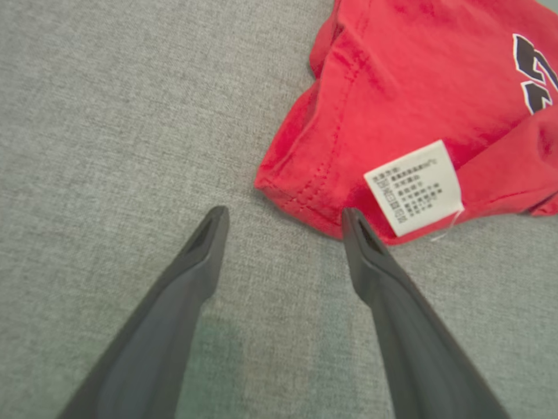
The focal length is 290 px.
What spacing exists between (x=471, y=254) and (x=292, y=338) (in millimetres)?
93

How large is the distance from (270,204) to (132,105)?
0.067 metres

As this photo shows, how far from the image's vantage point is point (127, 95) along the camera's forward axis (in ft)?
0.357

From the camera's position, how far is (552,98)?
19.3cm

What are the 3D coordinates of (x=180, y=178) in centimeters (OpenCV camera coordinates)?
(-3.7, -1.2, 10.6)

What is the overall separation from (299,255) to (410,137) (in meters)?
0.082

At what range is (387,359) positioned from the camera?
0.069 metres

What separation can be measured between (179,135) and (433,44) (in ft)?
0.556

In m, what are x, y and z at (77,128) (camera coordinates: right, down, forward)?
(-0.074, -0.030, 0.101)

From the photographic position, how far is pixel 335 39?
12.3cm

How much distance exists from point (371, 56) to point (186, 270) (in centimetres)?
11.8

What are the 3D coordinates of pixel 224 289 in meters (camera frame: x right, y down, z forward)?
(-0.019, 0.028, 0.100)

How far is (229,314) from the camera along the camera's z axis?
0.099 meters

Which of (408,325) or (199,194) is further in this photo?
(199,194)

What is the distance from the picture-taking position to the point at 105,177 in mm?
99

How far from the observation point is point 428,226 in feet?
0.345

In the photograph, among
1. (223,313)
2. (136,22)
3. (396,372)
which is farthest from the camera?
(136,22)

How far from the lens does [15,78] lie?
0.100 metres

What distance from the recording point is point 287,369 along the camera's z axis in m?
0.101

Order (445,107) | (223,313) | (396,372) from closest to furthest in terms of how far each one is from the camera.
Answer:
(396,372) → (223,313) → (445,107)

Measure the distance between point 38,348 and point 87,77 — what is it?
0.322ft

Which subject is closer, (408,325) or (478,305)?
(408,325)
